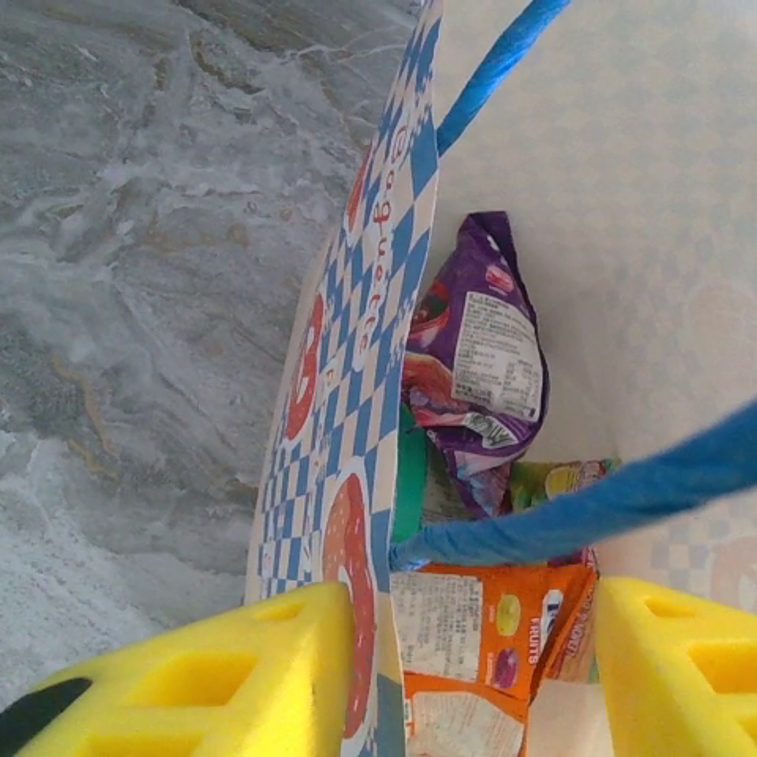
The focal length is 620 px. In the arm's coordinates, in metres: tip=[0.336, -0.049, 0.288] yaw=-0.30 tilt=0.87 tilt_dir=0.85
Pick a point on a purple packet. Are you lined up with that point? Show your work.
Purple packet: at (473, 374)
Spot straight below the gripper: (247, 595)
Gap right in the image ≈ 0.088 m
Gap up in the image ≈ 0.107 m
Image right, in the arm's axes = (cos(yaw), sin(yaw)) = (cos(-0.30), sin(-0.30)) = (0.955, -0.296)
Image up, in the arm's axes = (-sin(yaw), cos(yaw)) = (0.296, 0.955)
Move = gap right × image right + gap up × image up = 0.088 × (0.955, -0.296) + 0.107 × (0.296, 0.955) = (0.116, 0.076) m
Target = tip + move = (0.336, -0.049) + (0.116, 0.076) = (0.452, 0.027) m
Distance to move = √(0.116² + 0.076²) = 0.139 m
Lined up (within 0.02 m)? 0.139 ≥ 0.02, so no
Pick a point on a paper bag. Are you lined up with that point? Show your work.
Paper bag: at (726, 182)
Spot straight below the gripper: (247, 595)
Gap right in the image ≈ 0.147 m
Gap up in the image ≈ 0.163 m
Image right, in the arm's axes = (cos(yaw), sin(yaw)) = (cos(-0.30), sin(-0.30)) = (0.955, -0.296)
Image up, in the arm's axes = (-sin(yaw), cos(yaw)) = (0.296, 0.955)
Move = gap right × image right + gap up × image up = 0.147 × (0.955, -0.296) + 0.163 × (0.296, 0.955) = (0.189, 0.112) m
Target = tip + move = (0.336, -0.049) + (0.189, 0.112) = (0.525, 0.063) m
Distance to move = √(0.189² + 0.112²) = 0.220 m
Lined up (within 0.02 m)? 0.220 ≥ 0.02, so no
